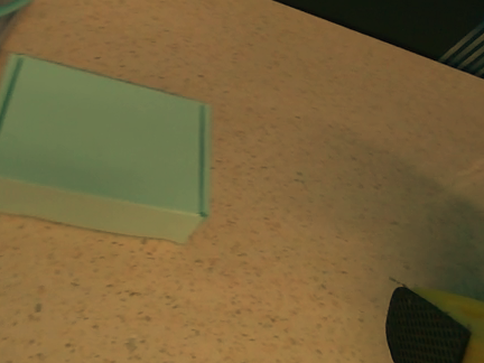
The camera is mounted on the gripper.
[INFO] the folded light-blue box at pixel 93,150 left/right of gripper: left
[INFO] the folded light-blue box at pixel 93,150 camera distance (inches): 11.7
